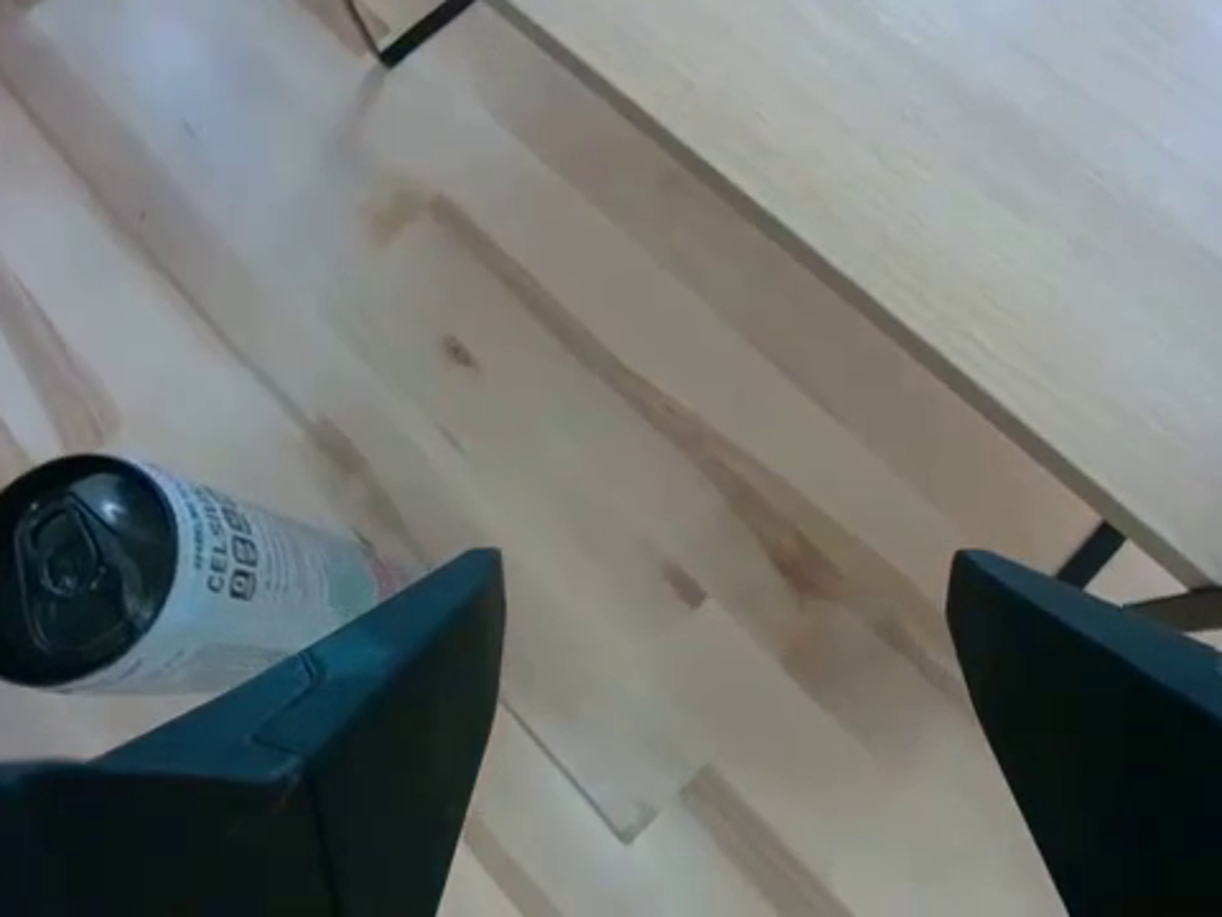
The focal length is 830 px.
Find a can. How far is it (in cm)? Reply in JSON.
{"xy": [141, 587], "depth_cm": 18.9}
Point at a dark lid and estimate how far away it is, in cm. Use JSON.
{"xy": [67, 561], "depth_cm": 19.1}
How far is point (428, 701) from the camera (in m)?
0.079
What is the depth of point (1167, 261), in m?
0.197
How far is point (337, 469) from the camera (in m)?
0.360
